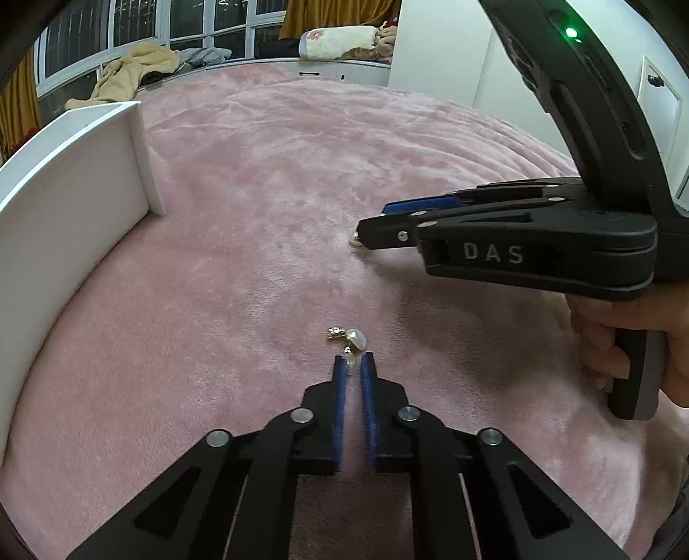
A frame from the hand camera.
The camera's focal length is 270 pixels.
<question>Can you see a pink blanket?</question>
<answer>yes</answer>
